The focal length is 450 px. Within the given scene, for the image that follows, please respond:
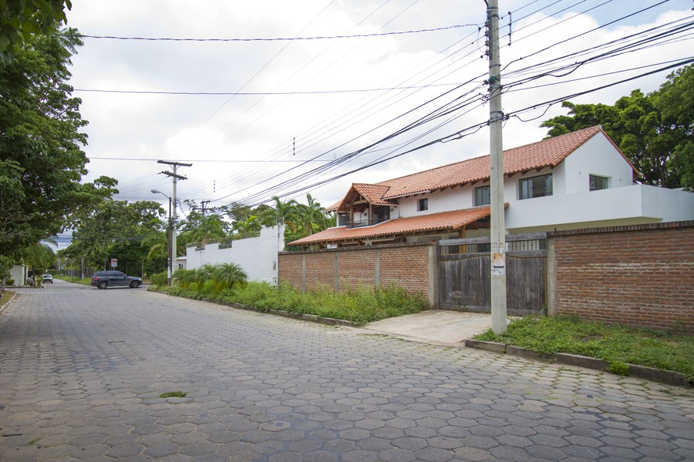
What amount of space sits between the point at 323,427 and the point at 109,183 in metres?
11.5

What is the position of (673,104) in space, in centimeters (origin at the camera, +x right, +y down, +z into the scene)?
(1659, -644, 2298)

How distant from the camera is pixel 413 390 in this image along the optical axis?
18.3 ft

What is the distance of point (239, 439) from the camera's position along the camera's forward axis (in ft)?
13.1

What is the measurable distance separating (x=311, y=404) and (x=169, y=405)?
1.57m

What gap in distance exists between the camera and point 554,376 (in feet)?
21.5

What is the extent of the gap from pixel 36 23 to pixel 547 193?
20.2 m

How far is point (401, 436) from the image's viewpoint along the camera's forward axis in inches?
159

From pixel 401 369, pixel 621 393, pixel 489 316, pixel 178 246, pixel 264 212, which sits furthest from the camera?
pixel 178 246

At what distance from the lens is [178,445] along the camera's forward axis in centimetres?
388

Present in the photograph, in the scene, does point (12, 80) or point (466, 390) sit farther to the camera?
point (12, 80)

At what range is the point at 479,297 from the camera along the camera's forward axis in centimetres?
1261

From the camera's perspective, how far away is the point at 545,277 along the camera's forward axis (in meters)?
10.8

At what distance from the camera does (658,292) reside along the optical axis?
27.9ft

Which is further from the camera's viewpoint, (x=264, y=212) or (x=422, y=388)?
(x=264, y=212)

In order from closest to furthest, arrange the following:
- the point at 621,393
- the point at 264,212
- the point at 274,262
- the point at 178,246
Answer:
the point at 621,393 → the point at 274,262 → the point at 264,212 → the point at 178,246

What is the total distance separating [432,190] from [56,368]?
19.4 meters

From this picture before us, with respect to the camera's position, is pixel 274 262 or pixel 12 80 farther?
pixel 274 262

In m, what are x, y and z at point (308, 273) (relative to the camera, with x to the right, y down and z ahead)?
(-1.68, 1.88, 19.88)

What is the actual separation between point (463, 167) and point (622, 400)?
20.7 meters

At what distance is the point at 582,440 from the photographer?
3.97 meters

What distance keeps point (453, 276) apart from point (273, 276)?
38.2 feet

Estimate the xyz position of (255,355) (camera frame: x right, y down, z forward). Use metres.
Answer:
(-1.61, 2.20, 7.98)
